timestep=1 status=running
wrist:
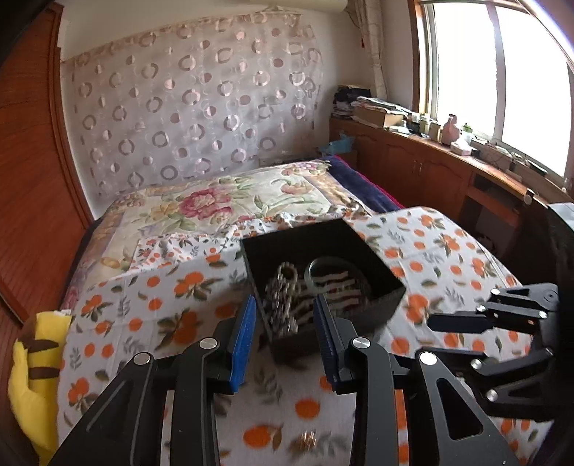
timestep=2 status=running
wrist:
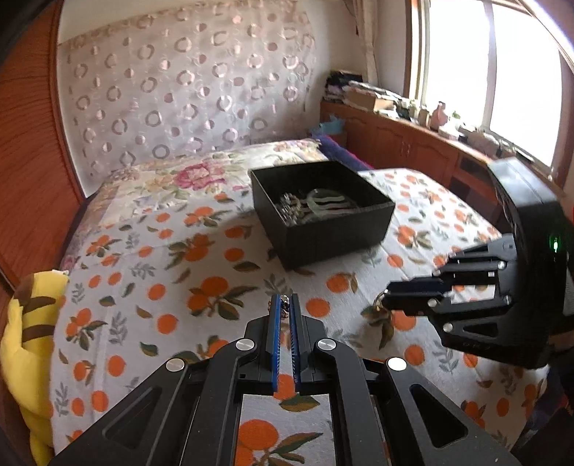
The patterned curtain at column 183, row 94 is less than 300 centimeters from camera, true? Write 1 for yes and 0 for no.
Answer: 1
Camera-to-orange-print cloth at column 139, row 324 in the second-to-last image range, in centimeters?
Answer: 20.8 centimeters
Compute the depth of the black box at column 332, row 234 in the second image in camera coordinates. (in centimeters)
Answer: 20.9 centimeters
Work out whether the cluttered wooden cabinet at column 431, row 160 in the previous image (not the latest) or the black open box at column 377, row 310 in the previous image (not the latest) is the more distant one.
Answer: the cluttered wooden cabinet
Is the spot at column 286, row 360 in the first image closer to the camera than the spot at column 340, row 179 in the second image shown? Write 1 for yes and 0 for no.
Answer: 1
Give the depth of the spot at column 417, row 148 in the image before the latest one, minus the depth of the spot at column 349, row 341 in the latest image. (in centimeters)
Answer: 107.3 centimeters
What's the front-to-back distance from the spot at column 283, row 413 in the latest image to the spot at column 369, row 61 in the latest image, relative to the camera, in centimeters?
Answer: 143.5 centimeters
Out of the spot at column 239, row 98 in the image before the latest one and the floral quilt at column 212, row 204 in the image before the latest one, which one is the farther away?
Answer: the spot at column 239, row 98 in the image before the latest one
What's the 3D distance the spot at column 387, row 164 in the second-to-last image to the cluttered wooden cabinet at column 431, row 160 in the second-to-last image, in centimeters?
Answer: 41.1 centimeters
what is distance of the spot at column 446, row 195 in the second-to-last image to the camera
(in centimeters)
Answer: 112.5 centimeters
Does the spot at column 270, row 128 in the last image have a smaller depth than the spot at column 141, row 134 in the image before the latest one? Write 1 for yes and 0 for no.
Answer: 0
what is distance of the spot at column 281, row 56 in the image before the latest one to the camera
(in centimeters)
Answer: 154.1 centimeters
